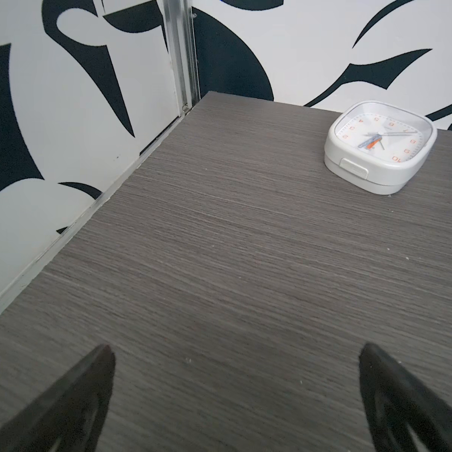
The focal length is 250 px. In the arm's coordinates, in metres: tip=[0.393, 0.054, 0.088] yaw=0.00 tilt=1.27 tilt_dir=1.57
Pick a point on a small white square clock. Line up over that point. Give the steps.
Small white square clock: pixel (381, 138)
Spot straight below the gripper: (227, 413)
Gap right in the picture ≈ 0.158 m
Gap up in the picture ≈ 0.206 m
Picture right, in the arm's axes = (cos(yaw), sin(yaw)) = (cos(0.00), sin(0.00)) = (1.000, 0.000)
Picture up, in the arm's axes = (-sin(yaw), cos(yaw)) = (0.000, 1.000)
Move = gap right × picture right + gap up × picture up = 0.158 × (1.000, 0.000) + 0.206 × (0.000, 1.000) = (0.158, 0.206) m
Goal = tip + move = (0.393, 0.054) + (0.158, 0.206) = (0.551, 0.260) m
Length of the move = √(0.158² + 0.206²) = 0.260 m
Lined up before the move (within 0.02 m)? 0.260 ≥ 0.02, so no
